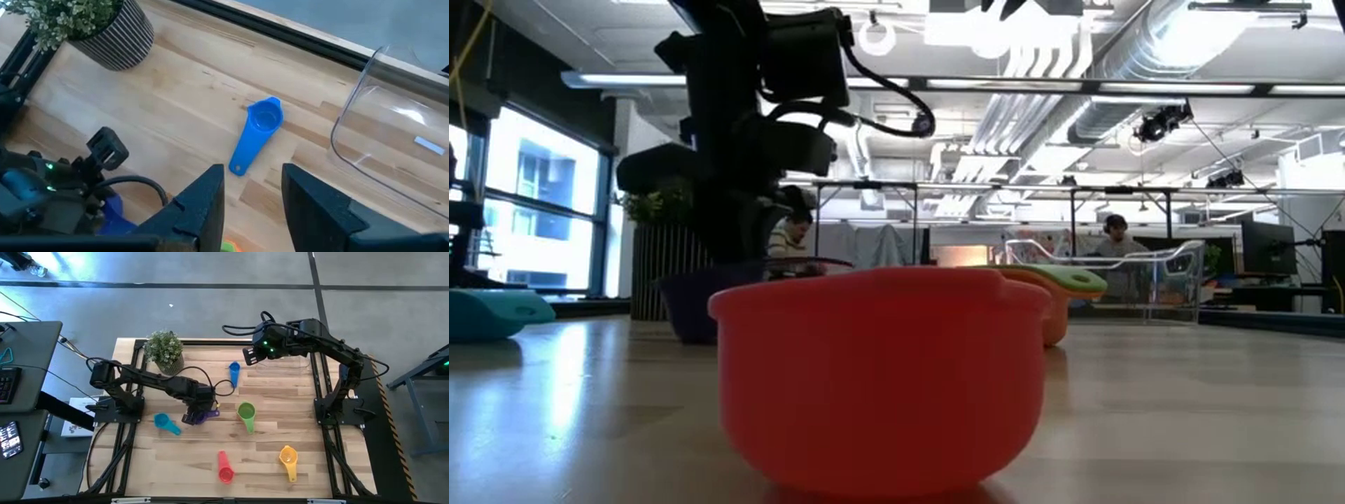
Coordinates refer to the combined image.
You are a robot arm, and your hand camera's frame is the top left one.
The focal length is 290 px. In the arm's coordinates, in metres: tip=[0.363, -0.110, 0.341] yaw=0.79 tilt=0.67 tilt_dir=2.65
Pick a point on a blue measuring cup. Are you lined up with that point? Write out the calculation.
Blue measuring cup: at (254, 135)
Where the gripper would land if lowered straight down: (286, 200)
Gap right in the picture ≈ -0.042 m
Gap up in the picture ≈ 0.099 m
Picture right, in the arm's axes = (cos(yaw), sin(yaw)) = (cos(0.79), sin(0.79)) = (0.704, 0.710)
Picture up, in the arm's axes = (-sin(yaw), cos(yaw)) = (-0.710, 0.704)
Move = gap right * picture right + gap up * picture up = -0.042 * (0.704, 0.710) + 0.099 * (-0.710, 0.704) = (-0.100, 0.040) m
New position = tip + move = (0.363, -0.110) + (-0.100, 0.040) = (0.263, -0.070) m
Distance to move = sqrt((-0.100)^2 + 0.040^2) = 0.108 m
Lined up (within 0.02 m)? 0.108 >= 0.02, so no
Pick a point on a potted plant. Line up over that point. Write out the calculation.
Potted plant: at (83, 6)
Where the gripper would land if lowered straight down: (286, 200)
Gap right in the picture ≈ -0.243 m
Gap up in the picture ≈ 0.241 m
Picture right, in the arm's axes = (cos(yaw), sin(yaw)) = (cos(0.79), sin(0.79)) = (0.704, 0.710)
Picture up, in the arm's axes = (-sin(yaw), cos(yaw)) = (-0.710, 0.704)
Move = gap right * picture right + gap up * picture up = -0.243 * (0.704, 0.710) + 0.241 * (-0.710, 0.704) = (-0.342, -0.003) m
New position = tip + move = (0.363, -0.110) + (-0.342, -0.003) = (0.021, -0.113) m
Distance to move = sqrt((-0.342)^2 + (-0.003)^2) = 0.342 m
Lined up before moving (within 0.02 m)? 0.342 >= 0.02, so no
